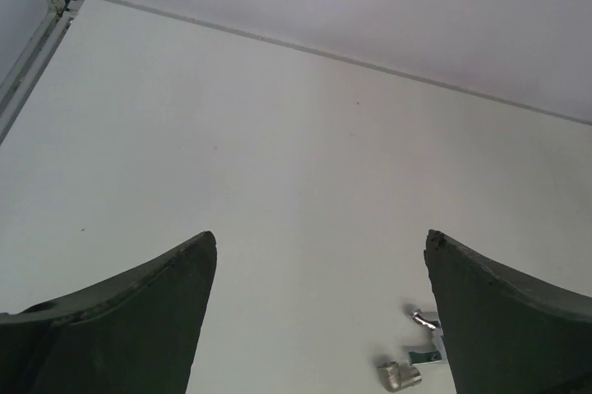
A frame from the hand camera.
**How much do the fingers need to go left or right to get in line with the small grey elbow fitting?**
right: 3.5 inches

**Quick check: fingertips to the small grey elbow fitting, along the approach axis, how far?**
around 0.6 inches

